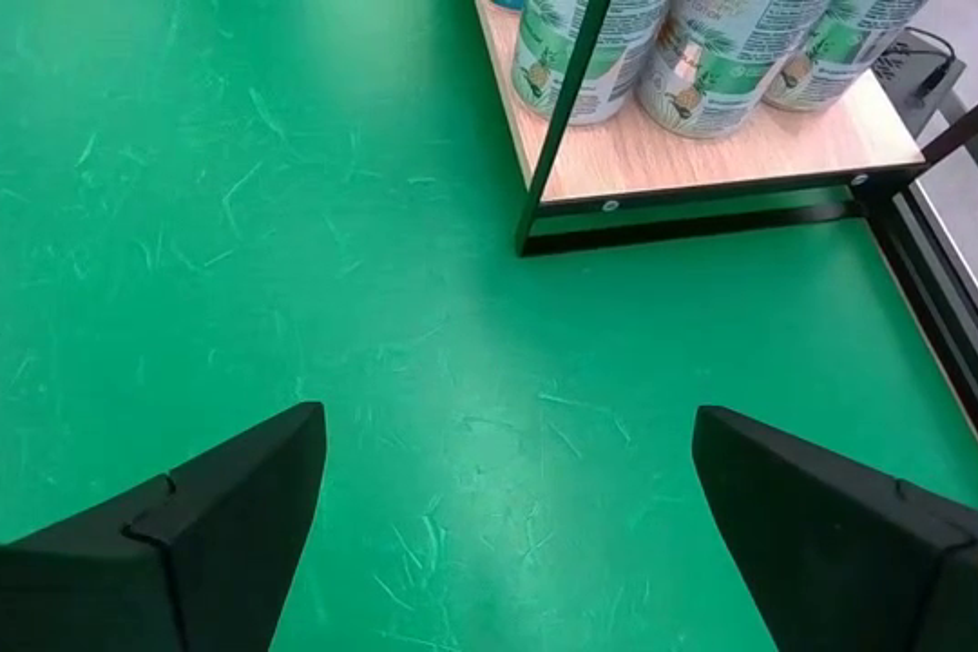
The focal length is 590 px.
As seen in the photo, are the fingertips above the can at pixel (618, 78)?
No
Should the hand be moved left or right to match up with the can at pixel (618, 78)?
Right
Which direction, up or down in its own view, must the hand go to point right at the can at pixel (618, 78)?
Up
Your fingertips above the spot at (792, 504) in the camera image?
Yes
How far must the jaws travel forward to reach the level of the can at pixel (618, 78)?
18 cm
